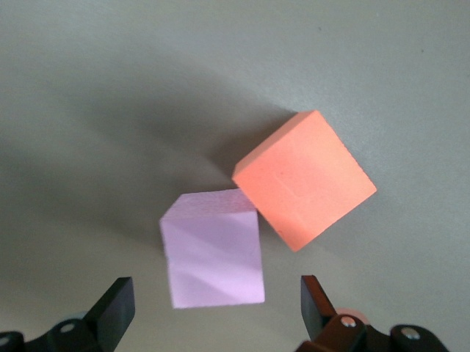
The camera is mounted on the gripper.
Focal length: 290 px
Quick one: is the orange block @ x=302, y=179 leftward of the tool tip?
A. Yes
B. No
B
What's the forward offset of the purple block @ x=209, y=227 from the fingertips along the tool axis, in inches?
0.3 inches
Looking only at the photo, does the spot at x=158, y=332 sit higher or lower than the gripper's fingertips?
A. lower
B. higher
A
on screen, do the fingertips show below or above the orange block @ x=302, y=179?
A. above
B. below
B
